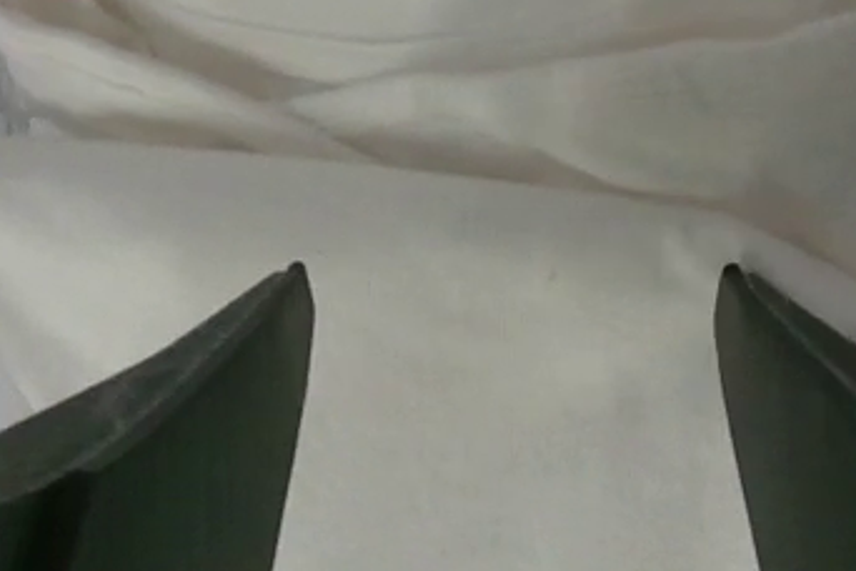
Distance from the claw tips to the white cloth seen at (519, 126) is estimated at 3.2 cm.
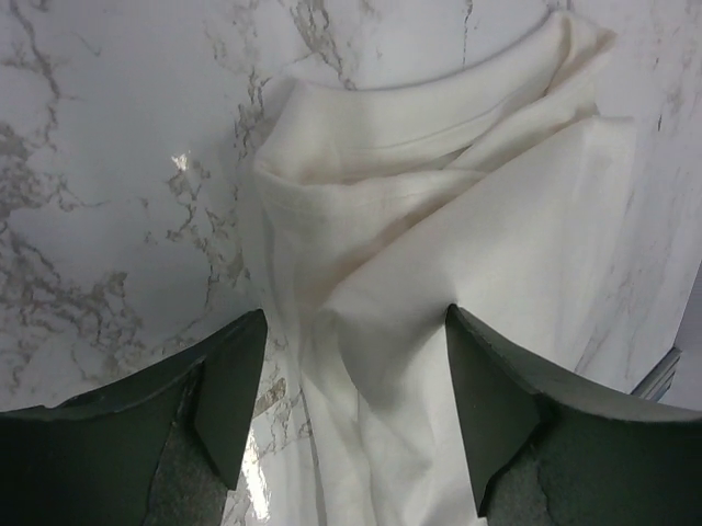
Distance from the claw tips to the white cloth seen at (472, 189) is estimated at 7.1 cm.
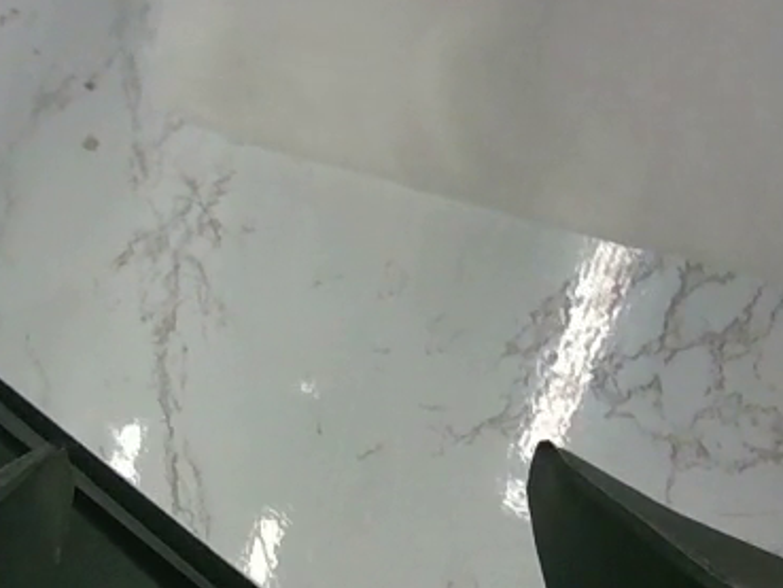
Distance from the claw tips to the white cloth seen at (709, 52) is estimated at 14.7 cm.
